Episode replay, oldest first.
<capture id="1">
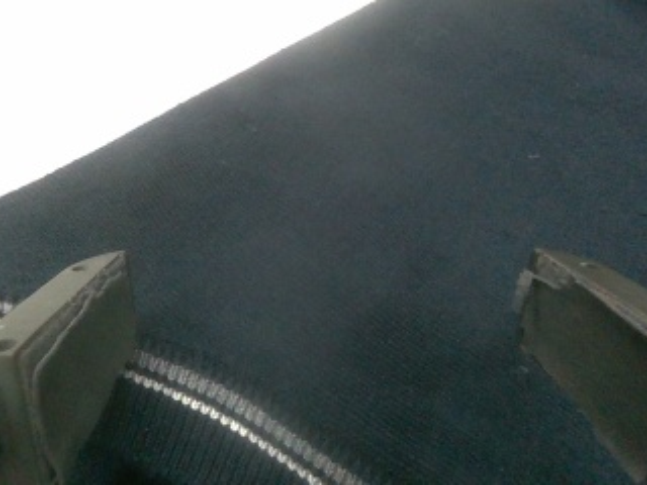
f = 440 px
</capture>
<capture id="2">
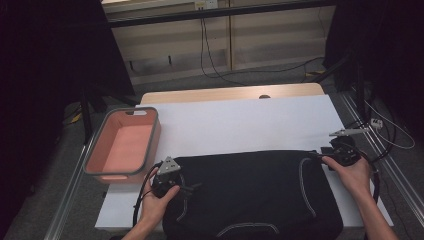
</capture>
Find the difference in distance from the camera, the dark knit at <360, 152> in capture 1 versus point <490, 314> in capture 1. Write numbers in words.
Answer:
Thirty-seven millimetres.
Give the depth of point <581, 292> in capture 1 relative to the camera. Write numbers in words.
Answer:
Eighty-three millimetres.
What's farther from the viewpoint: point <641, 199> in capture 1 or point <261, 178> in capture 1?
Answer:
Point <641, 199> in capture 1.
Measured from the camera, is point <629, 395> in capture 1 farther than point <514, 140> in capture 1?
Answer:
No.
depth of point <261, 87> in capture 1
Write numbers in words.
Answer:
One hundred seventy-nine millimetres.
